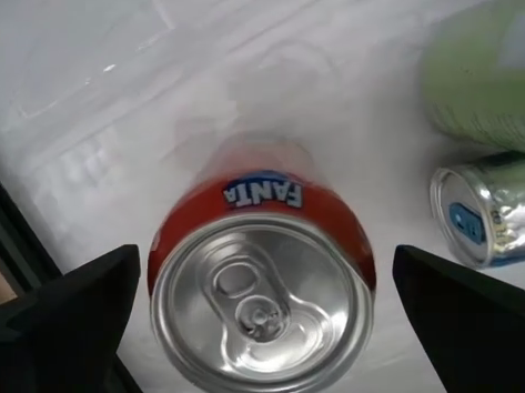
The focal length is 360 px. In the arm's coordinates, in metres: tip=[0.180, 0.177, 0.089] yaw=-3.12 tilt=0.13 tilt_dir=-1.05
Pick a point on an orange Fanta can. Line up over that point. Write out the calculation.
Orange Fanta can: at (260, 293)
Where the gripper would land: (264, 259)
Gap right in the image ≈ -0.001 m
Gap up in the image ≈ -0.001 m
Image right, in the arm's axes = (cos(yaw), sin(yaw)) = (cos(-3.12), sin(-3.12)) = (-1.000, -0.022)
Image up, in the arm's axes = (-sin(yaw), cos(yaw)) = (0.022, -1.000)
Move = gap right × image right + gap up × image up = -0.001 × (-1.000, -0.022) + (-0.001) × (0.022, -1.000) = (0.001, 0.001) m
Target = tip + move = (0.180, 0.177) + (0.001, 0.001) = (0.181, 0.178) m
Length of the move = √(0.001² + 0.001²) = 0.001 m
Lined up before moving (within 0.02 m)? 0.001 < 0.02, so yes
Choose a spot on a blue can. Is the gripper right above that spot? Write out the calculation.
Blue can: at (511, 215)
Where the gripper would land: (264, 259)
Gap right in the image ≈ 0.109 m
Gap up in the image ≈ 0.000 m
Image right, in the arm's axes = (cos(yaw), sin(yaw)) = (cos(-3.12), sin(-3.12)) = (-1.000, -0.022)
Image up, in the arm's axes = (-sin(yaw), cos(yaw)) = (0.022, -1.000)
Move = gap right × image right + gap up × image up = 0.109 × (-1.000, -0.022) + 0.000 × (0.022, -1.000) = (-0.109, -0.002) m
Target = tip + move = (0.180, 0.177) + (-0.109, -0.002) = (0.071, 0.175) m
Length of the move = √((-0.109)² + (-0.002)²) = 0.109 m
Lined up (within 0.02 m)? 0.109 ≥ 0.02, so no
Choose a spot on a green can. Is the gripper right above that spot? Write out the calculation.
Green can: at (505, 72)
Where the gripper would land: (264, 259)
Gap right in the image ≈ 0.079 m
Gap up in the image ≈ 0.056 m
Image right, in the arm's axes = (cos(yaw), sin(yaw)) = (cos(-3.12), sin(-3.12)) = (-1.000, -0.022)
Image up, in the arm's axes = (-sin(yaw), cos(yaw)) = (0.022, -1.000)
Move = gap right × image right + gap up × image up = 0.079 × (-1.000, -0.022) + 0.056 × (0.022, -1.000) = (-0.078, -0.058) m
Target = tip + move = (0.180, 0.177) + (-0.078, -0.058) = (0.102, 0.119) m
Length of the move = √((-0.078)² + (-0.058)²) = 0.097 m
Lined up (within 0.02 m)? 0.097 ≥ 0.02, so no
